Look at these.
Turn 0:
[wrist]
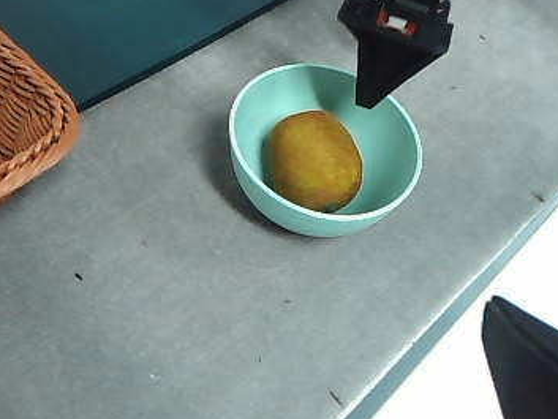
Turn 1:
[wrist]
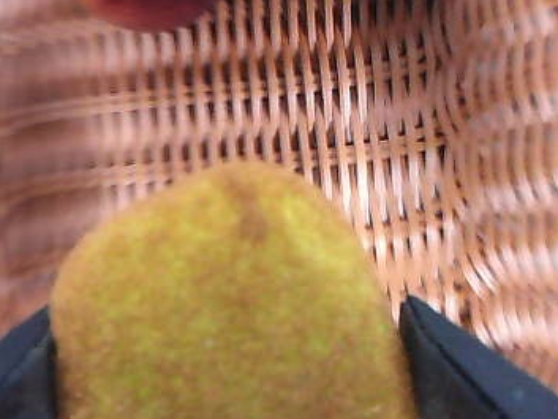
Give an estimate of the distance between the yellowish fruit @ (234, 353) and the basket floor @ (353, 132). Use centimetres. 12.1 cm.
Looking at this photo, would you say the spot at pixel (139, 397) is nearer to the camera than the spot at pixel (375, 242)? Yes.
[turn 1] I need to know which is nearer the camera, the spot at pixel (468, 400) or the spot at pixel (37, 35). The spot at pixel (468, 400).
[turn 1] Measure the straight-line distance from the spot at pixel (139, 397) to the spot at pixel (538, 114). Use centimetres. 12.6 cm.
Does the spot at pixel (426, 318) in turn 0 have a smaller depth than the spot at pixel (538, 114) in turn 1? No.
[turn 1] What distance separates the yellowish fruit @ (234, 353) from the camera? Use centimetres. 10.3 cm.
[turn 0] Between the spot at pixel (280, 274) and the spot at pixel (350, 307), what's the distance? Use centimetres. 4.6 cm.
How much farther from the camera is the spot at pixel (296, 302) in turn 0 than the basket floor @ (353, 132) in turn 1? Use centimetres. 22.0 cm.
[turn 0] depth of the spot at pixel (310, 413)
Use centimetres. 39.8 cm.
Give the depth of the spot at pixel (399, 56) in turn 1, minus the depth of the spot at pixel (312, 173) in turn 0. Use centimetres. -22.1 cm.
